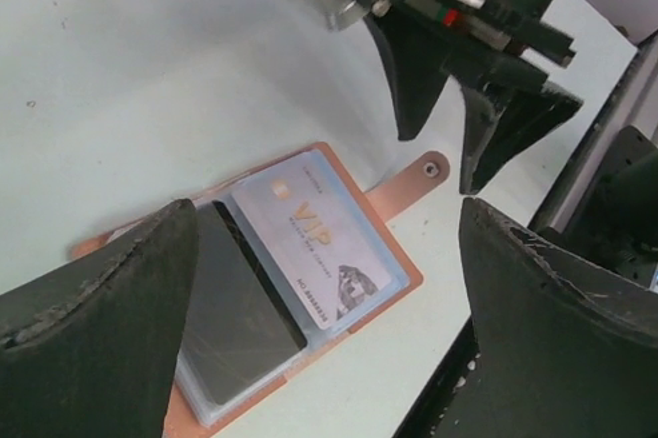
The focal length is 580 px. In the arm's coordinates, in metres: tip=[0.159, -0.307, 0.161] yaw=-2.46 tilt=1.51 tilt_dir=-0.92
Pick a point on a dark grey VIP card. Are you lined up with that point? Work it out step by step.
Dark grey VIP card: pixel (242, 338)
Where the gripper would land if it went straight down: (197, 353)
Gap right in the picture ≈ 0.020 m
Gap up in the picture ≈ 0.008 m
Picture right, in the arm's axes = (cos(yaw), sin(yaw)) = (cos(-2.46), sin(-2.46)) = (-0.777, -0.630)
Picture up, in the arm's axes = (-sin(yaw), cos(yaw)) = (0.630, -0.777)
Move = gap right · picture right + gap up · picture up = 0.020 · (-0.777, -0.630) + 0.008 · (0.630, -0.777) = (-0.010, -0.019) m
Goal = tip + move = (0.159, -0.307) + (-0.010, -0.019) = (0.149, -0.326) m
Length of the move = √((-0.010)² + (-0.019)²) = 0.021 m
Lined up (within 0.02 m)? 0.021 ≥ 0.02, so no
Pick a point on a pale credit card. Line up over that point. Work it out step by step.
Pale credit card: pixel (312, 234)
Where the gripper would land if it went straight down: (197, 353)
Gap right in the picture ≈ 0.053 m
Gap up in the picture ≈ 0.068 m
Picture right, in the arm's axes = (cos(yaw), sin(yaw)) = (cos(-2.46), sin(-2.46)) = (-0.777, -0.630)
Picture up, in the arm's axes = (-sin(yaw), cos(yaw)) = (0.630, -0.777)
Move = gap right · picture right + gap up · picture up = 0.053 · (-0.777, -0.630) + 0.068 · (0.630, -0.777) = (0.002, -0.086) m
Goal = tip + move = (0.159, -0.307) + (0.002, -0.086) = (0.161, -0.393) m
Length of the move = √(0.002² + (-0.086)²) = 0.086 m
Lined up to begin with (within 0.02 m)? 0.086 ≥ 0.02, so no
